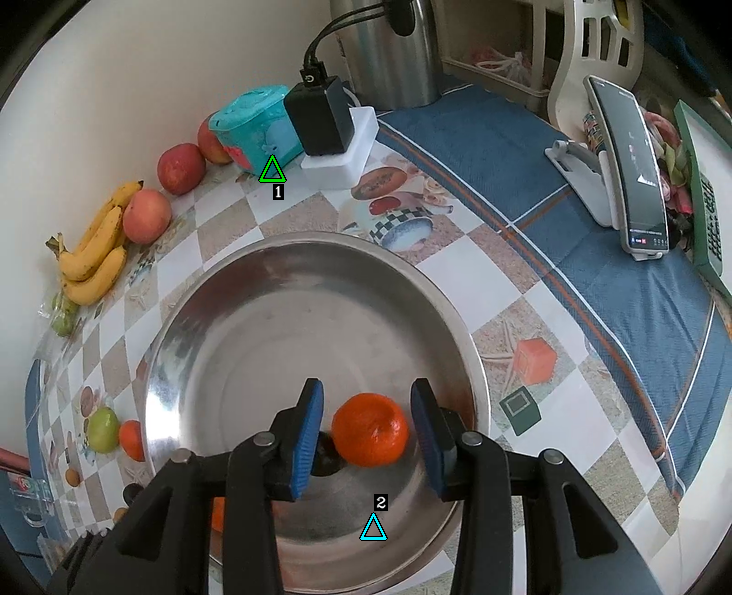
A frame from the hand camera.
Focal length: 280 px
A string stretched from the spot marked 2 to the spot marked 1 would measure 33 cm.
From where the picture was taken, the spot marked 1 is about 26 cm away.
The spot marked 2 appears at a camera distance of 13 cm.
